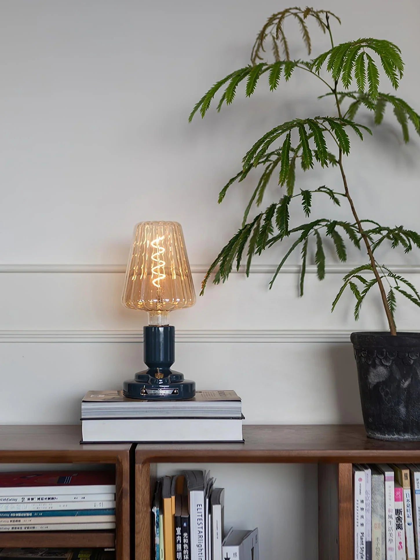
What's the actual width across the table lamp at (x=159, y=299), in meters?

The table lamp at (x=159, y=299): about 0.107 meters.

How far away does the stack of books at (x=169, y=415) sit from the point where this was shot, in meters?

Roughly 1.179 meters.

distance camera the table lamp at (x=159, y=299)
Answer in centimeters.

Close to 122.6 centimeters.

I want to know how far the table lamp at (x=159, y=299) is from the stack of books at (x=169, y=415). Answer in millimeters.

Around 178 millimeters.

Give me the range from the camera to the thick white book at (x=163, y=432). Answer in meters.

Somewhere near 1.178 meters.

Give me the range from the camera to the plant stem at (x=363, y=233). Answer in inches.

Roughly 48.8 inches.

